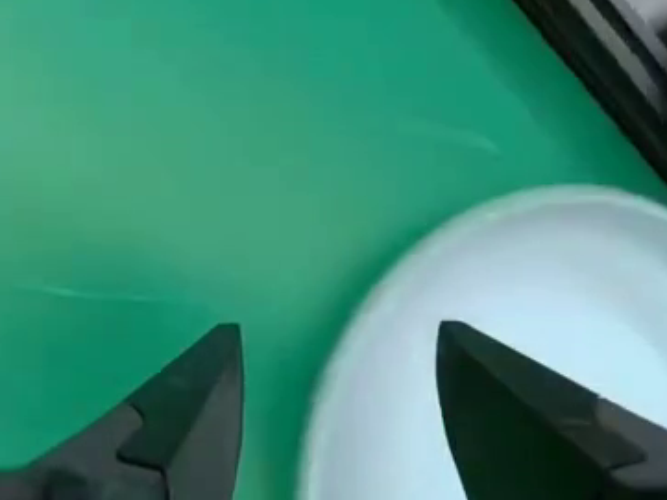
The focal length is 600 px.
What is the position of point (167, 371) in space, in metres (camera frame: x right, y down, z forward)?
(-0.023, 0.017, 0.082)

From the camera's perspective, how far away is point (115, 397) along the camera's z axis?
6.50 inches

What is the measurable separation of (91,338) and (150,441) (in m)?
0.112

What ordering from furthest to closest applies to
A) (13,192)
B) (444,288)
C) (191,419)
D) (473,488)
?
(444,288), (13,192), (473,488), (191,419)

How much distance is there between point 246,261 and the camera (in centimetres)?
18.2

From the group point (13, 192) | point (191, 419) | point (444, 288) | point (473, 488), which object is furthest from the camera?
point (444, 288)

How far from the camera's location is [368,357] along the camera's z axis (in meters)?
0.190

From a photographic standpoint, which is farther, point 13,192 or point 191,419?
point 13,192

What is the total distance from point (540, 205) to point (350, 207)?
66 mm

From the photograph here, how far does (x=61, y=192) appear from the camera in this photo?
0.164 m

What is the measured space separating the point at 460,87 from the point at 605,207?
66 millimetres

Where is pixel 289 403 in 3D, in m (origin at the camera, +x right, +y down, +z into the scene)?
(-0.014, 0.047, 0.183)

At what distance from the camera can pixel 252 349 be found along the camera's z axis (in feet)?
0.592

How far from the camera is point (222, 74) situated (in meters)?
0.184

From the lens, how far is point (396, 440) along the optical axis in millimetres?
192

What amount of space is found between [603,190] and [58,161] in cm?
18.8

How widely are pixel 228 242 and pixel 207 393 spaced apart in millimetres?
108

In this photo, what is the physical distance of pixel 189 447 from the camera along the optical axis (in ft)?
0.213

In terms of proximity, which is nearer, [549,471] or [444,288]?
[549,471]

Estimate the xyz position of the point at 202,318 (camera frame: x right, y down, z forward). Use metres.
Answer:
(-0.039, 0.020, 0.176)

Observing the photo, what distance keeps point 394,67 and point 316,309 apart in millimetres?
85

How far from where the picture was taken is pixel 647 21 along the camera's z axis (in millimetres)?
226

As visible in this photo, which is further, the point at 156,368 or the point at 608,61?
the point at 608,61
